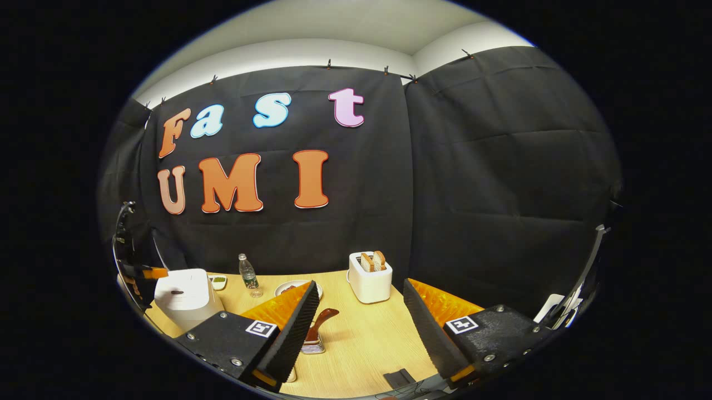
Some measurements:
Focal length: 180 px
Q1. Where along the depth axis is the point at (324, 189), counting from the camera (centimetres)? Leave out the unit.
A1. 80.7

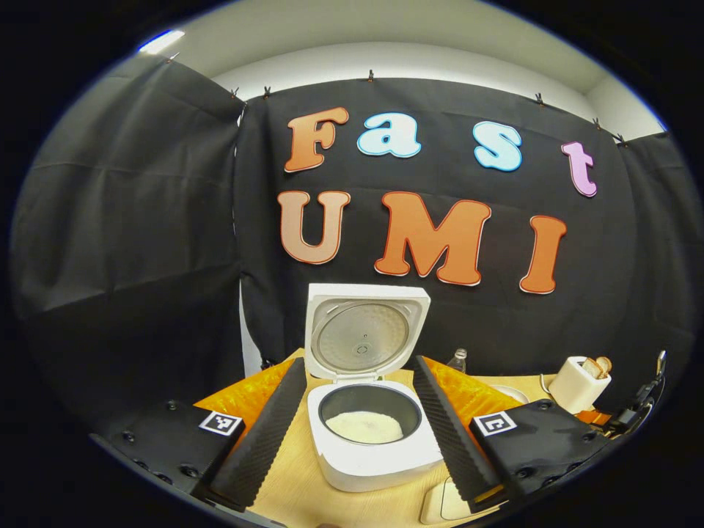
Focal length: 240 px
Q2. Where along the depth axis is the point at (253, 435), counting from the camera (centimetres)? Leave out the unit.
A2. 6.1

